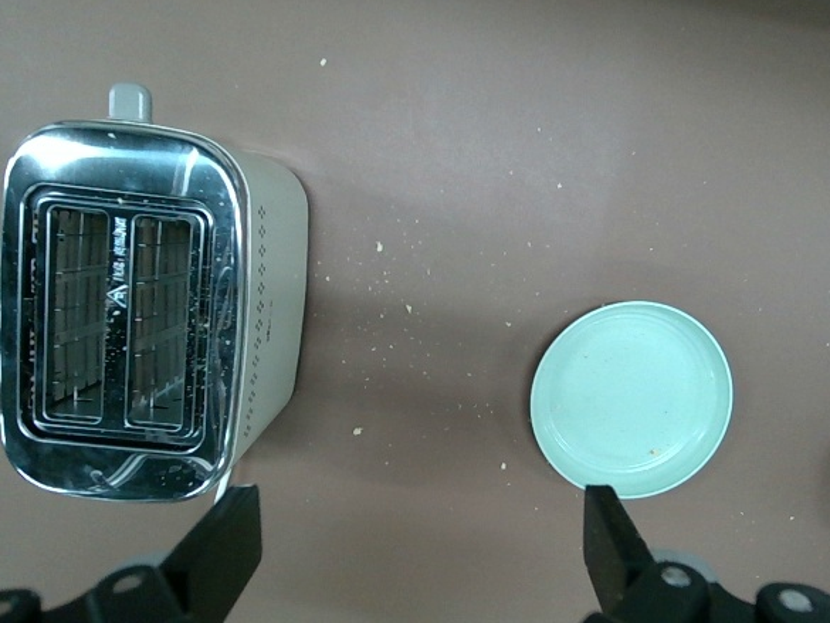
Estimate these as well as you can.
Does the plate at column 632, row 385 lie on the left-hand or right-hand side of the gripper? I'm going with right.
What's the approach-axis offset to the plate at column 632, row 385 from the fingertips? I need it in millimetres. 377 millimetres forward.
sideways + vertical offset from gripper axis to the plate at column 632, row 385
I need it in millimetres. Go 182 millimetres right and 67 millimetres down.
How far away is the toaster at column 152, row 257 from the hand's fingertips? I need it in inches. Looks like 11.3 inches.
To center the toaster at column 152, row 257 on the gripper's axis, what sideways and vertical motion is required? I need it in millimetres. Move 192 millimetres left and 65 millimetres up.
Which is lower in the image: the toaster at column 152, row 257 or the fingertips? In the image, the fingertips appear lower than the toaster at column 152, row 257.
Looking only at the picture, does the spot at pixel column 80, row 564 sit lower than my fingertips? Yes.
